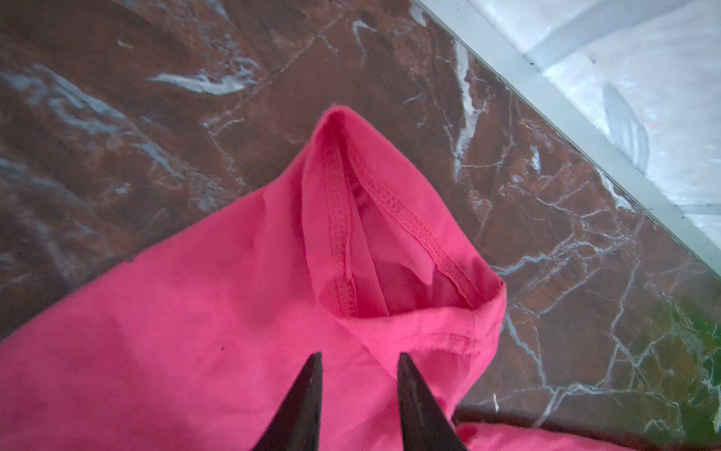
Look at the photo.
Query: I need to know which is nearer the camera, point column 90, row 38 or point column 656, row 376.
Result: point column 90, row 38
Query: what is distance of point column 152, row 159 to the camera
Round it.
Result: 10 cm
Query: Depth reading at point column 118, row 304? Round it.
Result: 10 cm
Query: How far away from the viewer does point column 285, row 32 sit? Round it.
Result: 11 cm
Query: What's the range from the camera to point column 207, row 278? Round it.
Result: 10 cm
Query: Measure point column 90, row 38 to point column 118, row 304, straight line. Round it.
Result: 9 cm
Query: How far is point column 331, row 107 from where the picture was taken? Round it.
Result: 11 cm
